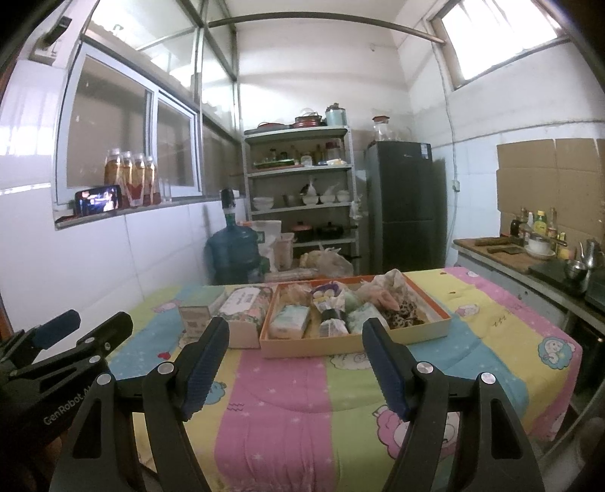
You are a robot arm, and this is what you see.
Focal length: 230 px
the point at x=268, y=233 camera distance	1.6 meters
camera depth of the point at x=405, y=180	1.8 meters
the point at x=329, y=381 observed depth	0.3 meters
